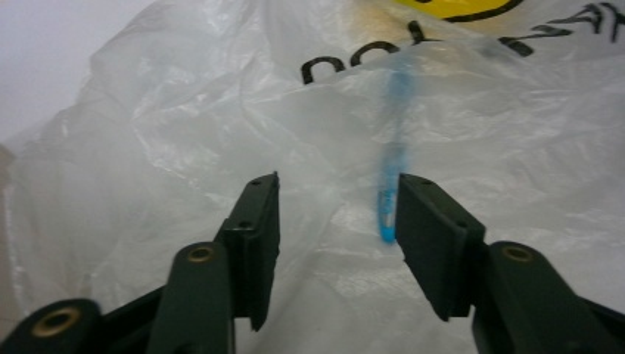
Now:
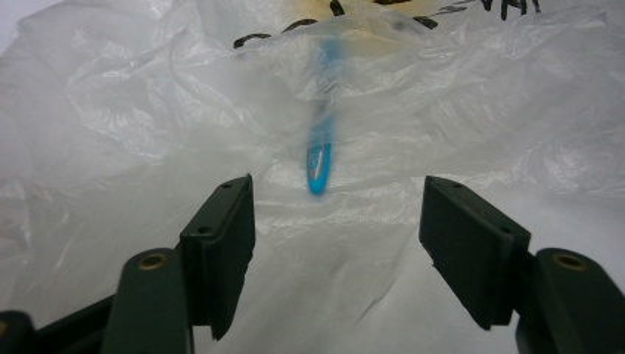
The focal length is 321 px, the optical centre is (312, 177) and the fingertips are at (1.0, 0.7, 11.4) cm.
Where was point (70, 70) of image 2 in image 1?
[135, 100]
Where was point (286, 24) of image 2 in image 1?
[357, 46]
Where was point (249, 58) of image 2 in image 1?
[324, 94]
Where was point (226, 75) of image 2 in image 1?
[297, 112]
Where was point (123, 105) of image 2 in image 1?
[190, 142]
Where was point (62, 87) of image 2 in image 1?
[129, 120]
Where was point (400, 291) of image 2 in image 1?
out of view
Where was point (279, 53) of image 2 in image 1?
[356, 90]
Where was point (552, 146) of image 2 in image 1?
out of view
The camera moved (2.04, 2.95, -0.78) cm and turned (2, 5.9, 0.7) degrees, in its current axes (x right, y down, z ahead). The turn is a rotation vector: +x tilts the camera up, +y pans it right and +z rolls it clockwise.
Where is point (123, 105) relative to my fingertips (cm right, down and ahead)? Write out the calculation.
Match in image 1: (190, 142)
Lens distortion: small
With the camera's turn undone = (190, 142) rotated by (-2, -5.9, -0.7) degrees = (151, 154)
Disparity in y = 154 − 105 = 49 px
Pixels from centre = 154 − 177 = -23 px
Depth = (focal length × move down − pixels from centre × move ahead) ÷ disparity = (321 × 2.95 − (-23) × (-0.78)) ÷ 49 = (946.95 − 17.94) ÷ 49 = 929.01 ÷ 49 = 19.0 cm
Right of the camera = (x − centre x) × depth ÷ focal length = (123 − 312) × 19.0 ÷ 321 = -11.2 cm
Down from the camera = (y − centre y) × depth ÷ focal length = (105 − 177) × 19.0 ÷ 321 = -4.3 cm
Offset = (right, down, depth) − fingertips = (-11.2, -4.3, 19.0) − (1.0, 0.7, 11.4) = (-12.2, -5.0, 7.6) cm
Between the fingers? no
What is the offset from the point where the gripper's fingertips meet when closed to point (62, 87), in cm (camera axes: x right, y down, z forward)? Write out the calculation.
Match in image 1: (129, 120)
Lens distortion: small
With the camera's turn undone = (129, 120) rotated by (-2, -5.9, -0.7) degrees = (83, 131)
Disparity in y = 131 − 87 = 44 px
Pixels from centre = 131 − 177 = -46 px
Depth = (focal length × move down − pixels from centre × move ahead) ÷ disparity = (321 × 2.95 − (-46) × (-0.78)) ÷ 44 = (946.95 − 35.88) ÷ 44 = 911.07 ÷ 44 = 20.7 cm
Right of the camera ≈ -16.3 cm
Down from the camera ≈ -5.9 cm
Offset = (right, down, depth) − fingertips = (-16.3, -5.9, 20.7) − (1.0, 0.7, 11.4) = (-17.3, -6.6, 9.3) cm
Between the fingers? no
